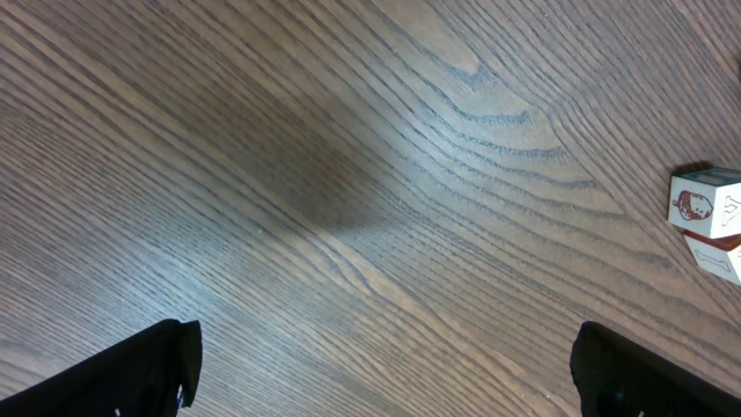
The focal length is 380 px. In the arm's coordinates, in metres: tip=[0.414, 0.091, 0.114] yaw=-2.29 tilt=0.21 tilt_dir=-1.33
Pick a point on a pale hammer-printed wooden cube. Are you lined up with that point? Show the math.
Pale hammer-printed wooden cube: at (706, 190)
Where the gripper would land: (344, 207)
Gap right in the image ~ 0.200 m
Gap up in the image ~ 0.013 m
Image right, in the arm's axes = (cos(yaw), sin(yaw)) = (cos(-2.29), sin(-2.29)) = (-0.659, -0.752)
Image up, in the arm's axes = (-sin(yaw), cos(yaw)) = (0.752, -0.659)
Move = gap right * image right + gap up * image up = 0.200 * (-0.659, -0.752) + 0.013 * (0.752, -0.659) = (-0.122, -0.159) m
Target = tip + move = (0.414, 0.091) + (-0.122, -0.159) = (0.292, -0.068) m
Distance to move = sqrt((-0.122)**2 + (-0.159)**2) = 0.200 m
Lined up (within 0.02 m)? 0.200 >= 0.02, so no
